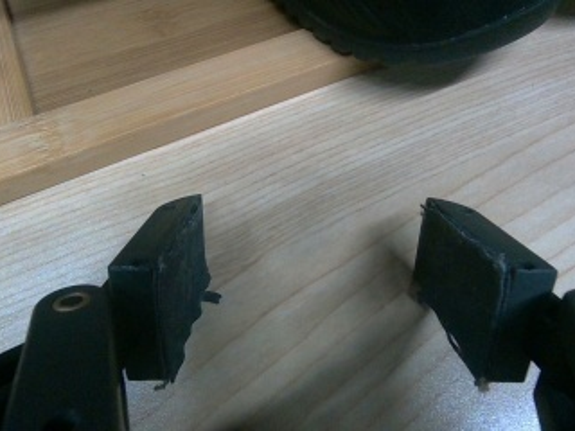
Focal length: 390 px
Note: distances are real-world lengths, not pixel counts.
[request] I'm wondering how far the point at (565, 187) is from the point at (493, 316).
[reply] 8.0 cm
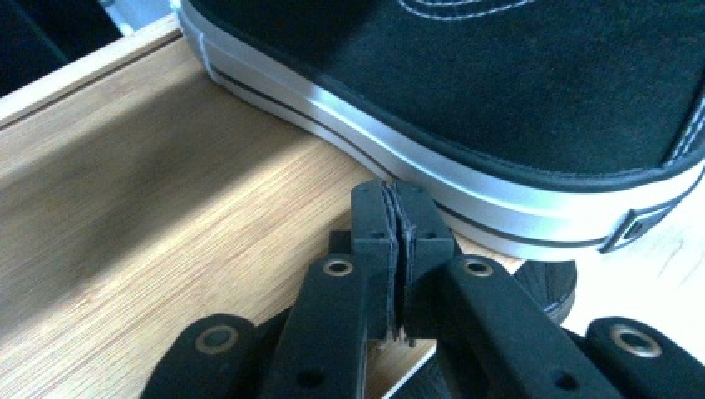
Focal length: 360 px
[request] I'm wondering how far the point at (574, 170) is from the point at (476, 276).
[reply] 5.0 cm
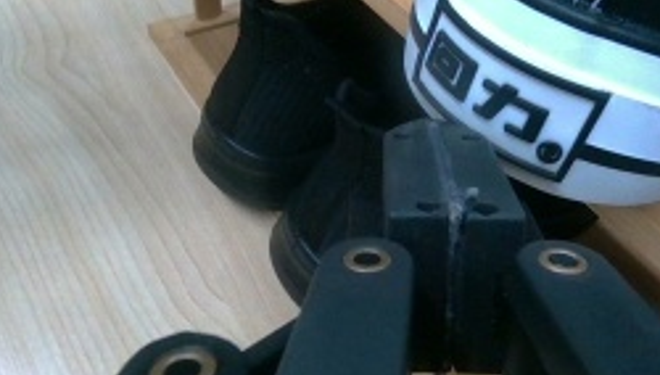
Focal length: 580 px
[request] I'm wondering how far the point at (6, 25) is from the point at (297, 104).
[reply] 27.1 cm
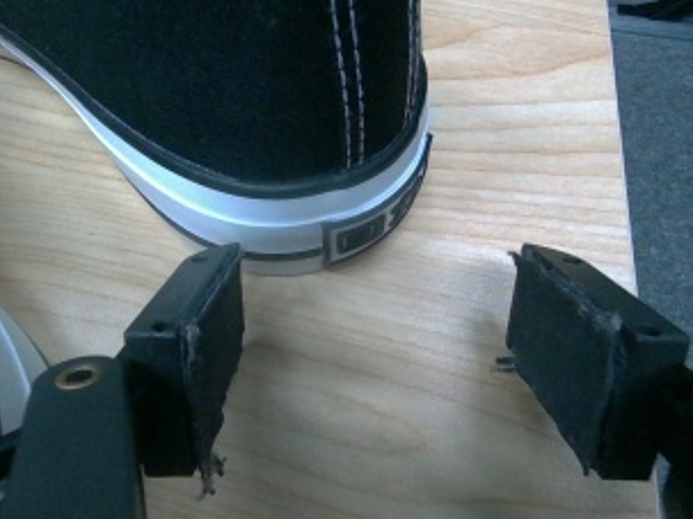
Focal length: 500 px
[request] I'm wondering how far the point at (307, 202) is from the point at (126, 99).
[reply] 3.8 cm
